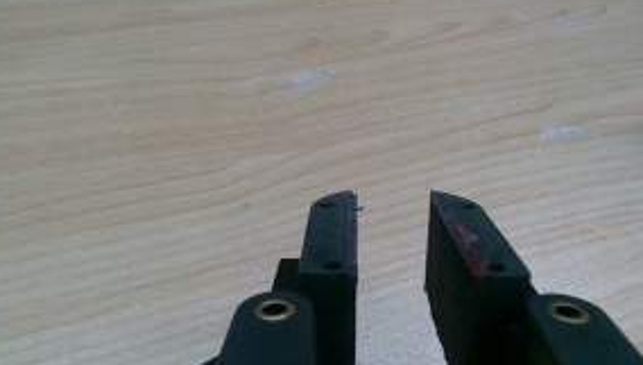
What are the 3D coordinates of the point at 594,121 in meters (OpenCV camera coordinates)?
(0.132, -0.029, 0.231)

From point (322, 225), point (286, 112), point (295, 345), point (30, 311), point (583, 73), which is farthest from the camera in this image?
point (583, 73)

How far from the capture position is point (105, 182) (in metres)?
0.193

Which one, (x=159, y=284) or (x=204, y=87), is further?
(x=204, y=87)

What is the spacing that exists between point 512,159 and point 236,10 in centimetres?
19.2

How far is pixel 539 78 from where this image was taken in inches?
10.22

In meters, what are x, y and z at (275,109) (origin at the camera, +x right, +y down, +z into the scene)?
(-0.021, -0.033, 0.231)

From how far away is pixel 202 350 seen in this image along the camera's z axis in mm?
141

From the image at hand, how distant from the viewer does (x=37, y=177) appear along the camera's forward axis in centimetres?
19.4

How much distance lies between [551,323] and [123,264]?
0.454ft

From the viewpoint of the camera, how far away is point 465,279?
0.254 feet

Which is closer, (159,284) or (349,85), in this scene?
(159,284)

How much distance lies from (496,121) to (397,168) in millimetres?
62

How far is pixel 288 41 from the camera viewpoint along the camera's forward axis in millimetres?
280

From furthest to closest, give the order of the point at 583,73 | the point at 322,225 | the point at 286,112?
the point at 583,73 → the point at 286,112 → the point at 322,225

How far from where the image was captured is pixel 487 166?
8.06 inches

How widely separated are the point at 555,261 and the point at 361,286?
0.070 m

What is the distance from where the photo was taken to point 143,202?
0.185m

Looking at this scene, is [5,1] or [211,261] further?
[5,1]

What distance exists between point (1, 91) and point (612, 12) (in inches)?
14.38

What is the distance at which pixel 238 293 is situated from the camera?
0.510ft

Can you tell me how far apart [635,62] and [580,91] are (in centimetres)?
5.7

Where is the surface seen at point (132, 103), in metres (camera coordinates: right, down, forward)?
(-0.087, -0.036, 0.232)
